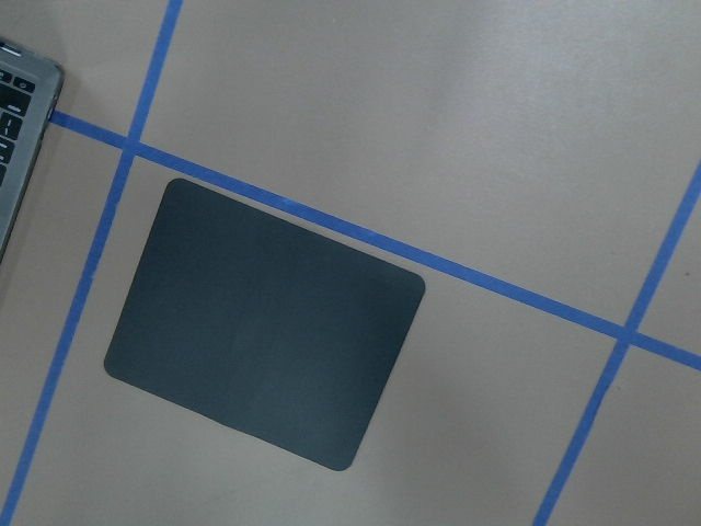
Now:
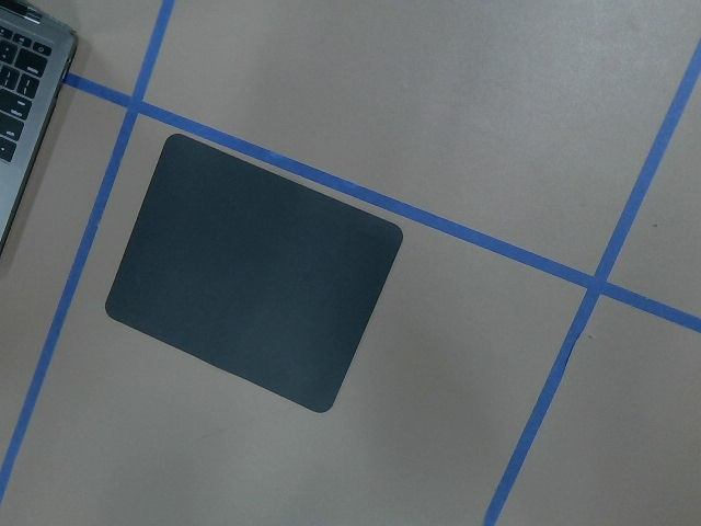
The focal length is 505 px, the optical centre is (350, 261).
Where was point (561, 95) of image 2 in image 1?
[591, 139]
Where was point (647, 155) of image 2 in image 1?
[680, 201]
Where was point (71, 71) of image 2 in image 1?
[58, 109]
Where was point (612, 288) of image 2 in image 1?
[643, 339]
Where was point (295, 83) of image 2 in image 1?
[308, 124]
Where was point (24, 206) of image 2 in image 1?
[9, 257]
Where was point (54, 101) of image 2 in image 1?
[39, 142]
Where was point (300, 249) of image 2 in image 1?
[316, 301]
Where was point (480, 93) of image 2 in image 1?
[506, 136]
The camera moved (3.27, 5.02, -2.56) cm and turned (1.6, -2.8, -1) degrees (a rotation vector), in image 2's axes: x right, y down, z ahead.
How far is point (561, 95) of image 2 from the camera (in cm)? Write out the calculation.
In image 1: (591, 139)
Lens distortion: small
Without the rotation = (591, 139) rotated by (-1.6, 2.8, 1) degrees = (622, 155)
Disparity in x = 622 − 561 = 61 px
Pixels from centre = 622 − 350 = 272 px
Depth = (focal length × move right − pixels from centre × move ahead) ÷ disparity = (505 × 3.27 − 272 × (-2.56)) ÷ 61 = (1651.35 − (-696.32)) ÷ 61 = 2347.67 ÷ 61 = 38.5 cm
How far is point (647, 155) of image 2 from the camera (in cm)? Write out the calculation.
In image 1: (680, 201)
Lens distortion: small
Without the rotation = (680, 201) rotated by (-1.6, 2.8, 1) degrees = (716, 220)
Disparity in x = 716 − 647 = 69 px
Pixels from centre = 716 − 350 = 366 px
Depth = (focal length × move right − pixels from centre × move ahead) ÷ disparity = (505 × 3.27 − 366 × (-2.56)) ÷ 69 = (1651.35 − (-936.96)) ÷ 69 = 2588.31 ÷ 69 = 37.5 cm
